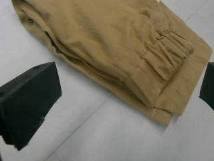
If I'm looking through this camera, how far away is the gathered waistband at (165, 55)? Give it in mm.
143 millimeters
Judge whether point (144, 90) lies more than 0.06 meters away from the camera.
Yes
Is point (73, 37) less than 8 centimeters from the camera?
No
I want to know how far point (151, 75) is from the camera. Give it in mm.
140 millimeters
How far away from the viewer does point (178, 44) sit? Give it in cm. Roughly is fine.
14 centimeters
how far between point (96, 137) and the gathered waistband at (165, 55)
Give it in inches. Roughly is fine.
4 inches
